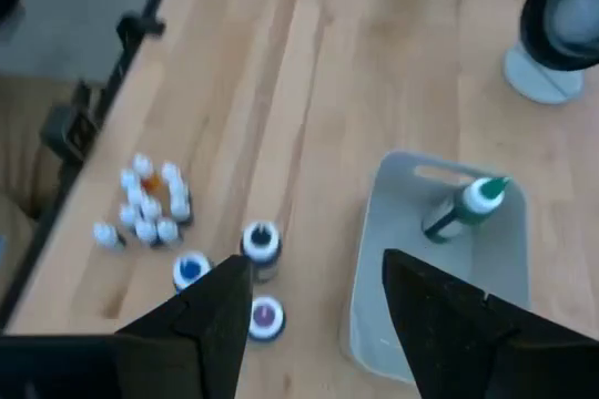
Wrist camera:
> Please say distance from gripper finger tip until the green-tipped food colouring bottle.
~252 mm
